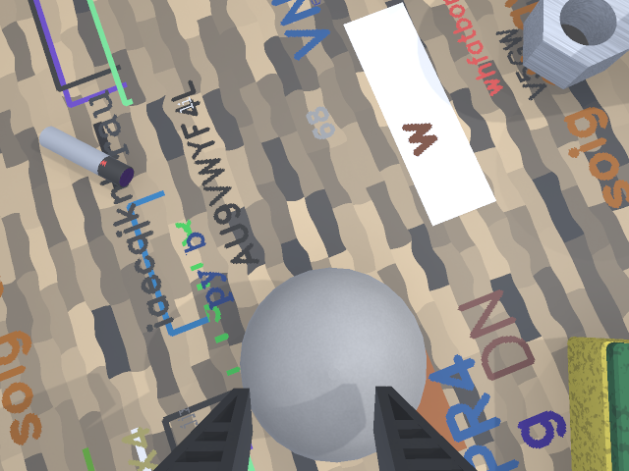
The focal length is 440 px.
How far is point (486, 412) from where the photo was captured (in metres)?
0.187

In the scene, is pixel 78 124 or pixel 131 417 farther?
pixel 78 124

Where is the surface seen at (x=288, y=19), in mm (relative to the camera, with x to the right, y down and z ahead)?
(-13, -108, 218)

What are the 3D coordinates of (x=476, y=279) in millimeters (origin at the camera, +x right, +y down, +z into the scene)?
(72, 20, 196)

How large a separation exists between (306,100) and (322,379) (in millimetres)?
136

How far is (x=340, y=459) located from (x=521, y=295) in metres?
0.109

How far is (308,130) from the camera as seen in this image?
0.209 meters

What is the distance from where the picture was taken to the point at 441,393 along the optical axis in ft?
0.620

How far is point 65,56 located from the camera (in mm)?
218

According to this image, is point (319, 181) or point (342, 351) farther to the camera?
point (319, 181)

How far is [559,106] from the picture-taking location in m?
0.207

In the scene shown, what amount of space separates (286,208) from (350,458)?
0.354 feet

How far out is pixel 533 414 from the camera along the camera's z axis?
7.35 inches

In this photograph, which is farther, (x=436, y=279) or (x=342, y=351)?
(x=436, y=279)

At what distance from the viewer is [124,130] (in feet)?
0.693

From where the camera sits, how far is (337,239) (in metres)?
0.200

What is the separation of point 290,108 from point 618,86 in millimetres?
156
